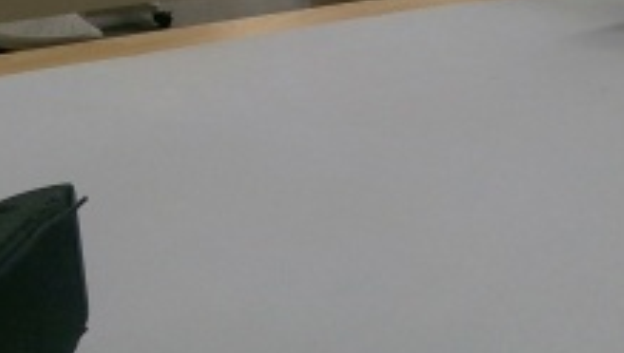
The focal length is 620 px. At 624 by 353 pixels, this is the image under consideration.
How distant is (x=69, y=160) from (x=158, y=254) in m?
0.091

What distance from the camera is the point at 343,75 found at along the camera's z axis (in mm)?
398

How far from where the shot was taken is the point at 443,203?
280 millimetres

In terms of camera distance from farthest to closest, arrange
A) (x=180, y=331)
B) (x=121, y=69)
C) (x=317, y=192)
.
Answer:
1. (x=121, y=69)
2. (x=317, y=192)
3. (x=180, y=331)

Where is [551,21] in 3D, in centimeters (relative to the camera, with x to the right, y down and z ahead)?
(19.2, -12.5, 49.6)

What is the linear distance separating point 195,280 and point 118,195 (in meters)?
0.071

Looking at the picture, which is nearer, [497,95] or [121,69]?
[497,95]

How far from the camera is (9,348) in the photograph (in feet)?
0.232

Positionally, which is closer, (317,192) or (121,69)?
(317,192)

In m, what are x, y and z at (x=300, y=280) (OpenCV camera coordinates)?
(-0.005, 0.040, 0.237)

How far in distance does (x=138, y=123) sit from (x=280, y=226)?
122 mm

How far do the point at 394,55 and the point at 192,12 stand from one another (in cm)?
119.3

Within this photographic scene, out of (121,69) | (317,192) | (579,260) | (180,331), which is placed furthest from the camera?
(121,69)

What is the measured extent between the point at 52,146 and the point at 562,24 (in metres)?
0.387

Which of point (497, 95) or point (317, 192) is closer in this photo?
point (317, 192)

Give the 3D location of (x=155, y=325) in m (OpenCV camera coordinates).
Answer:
(-0.055, 0.052, 0.216)

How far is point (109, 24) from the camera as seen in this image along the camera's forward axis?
5.837 feet

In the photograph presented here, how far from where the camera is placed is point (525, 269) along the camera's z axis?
0.801ft

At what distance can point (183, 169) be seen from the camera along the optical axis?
0.989 feet

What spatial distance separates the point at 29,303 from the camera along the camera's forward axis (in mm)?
75

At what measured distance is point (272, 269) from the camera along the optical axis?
9.53 inches

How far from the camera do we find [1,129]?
13.07 inches

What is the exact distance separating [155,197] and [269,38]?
211 mm
